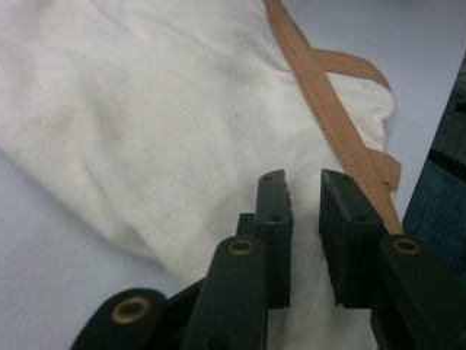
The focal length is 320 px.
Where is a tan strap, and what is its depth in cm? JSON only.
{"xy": [354, 156], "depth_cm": 12.8}
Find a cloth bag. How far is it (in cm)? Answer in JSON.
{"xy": [140, 99], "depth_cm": 12.7}
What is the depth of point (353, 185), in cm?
9.1
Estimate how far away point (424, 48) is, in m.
0.183
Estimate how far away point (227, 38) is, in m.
0.144
